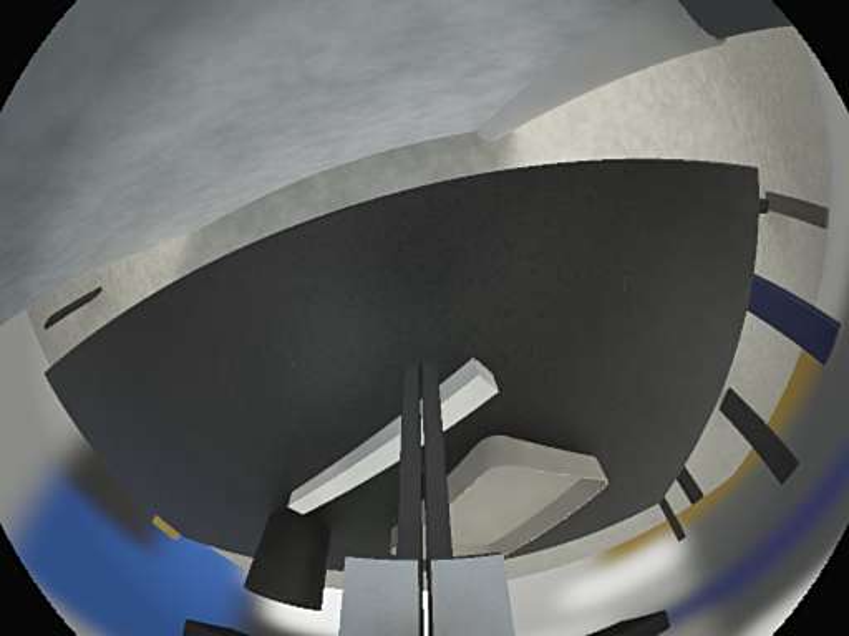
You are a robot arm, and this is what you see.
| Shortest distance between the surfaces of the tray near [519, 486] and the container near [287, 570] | 9.2 cm |
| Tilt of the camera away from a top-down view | 25 deg |
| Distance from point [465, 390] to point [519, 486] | 18.5 cm |
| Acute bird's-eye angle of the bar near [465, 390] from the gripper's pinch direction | 46 deg |
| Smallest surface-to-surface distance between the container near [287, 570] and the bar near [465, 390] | 5.2 cm |
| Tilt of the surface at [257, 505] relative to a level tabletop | 0 deg |
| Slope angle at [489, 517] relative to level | 0 deg |
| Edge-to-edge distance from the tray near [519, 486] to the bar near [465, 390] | 5.4 cm |
